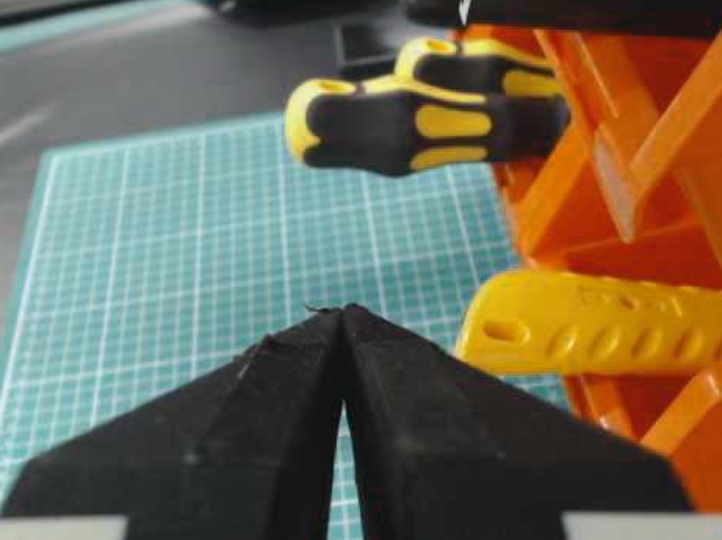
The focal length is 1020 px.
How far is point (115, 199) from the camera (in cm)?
60.2
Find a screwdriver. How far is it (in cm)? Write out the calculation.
Pixel: (390, 126)
Opposite edges: (420, 170), (431, 86)
Size in pixels = sqrt((431 - 420)^2 + (170 - 86)^2) = 85 px
Actual size: about 2.6 cm
Depth = focal length * actual size / size in pixels = 1020 * 2.6 / 85 = 31.2 cm
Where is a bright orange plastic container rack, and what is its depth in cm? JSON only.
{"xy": [686, 176], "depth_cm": 17.8}
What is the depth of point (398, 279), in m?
0.524
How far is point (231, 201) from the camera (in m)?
0.586
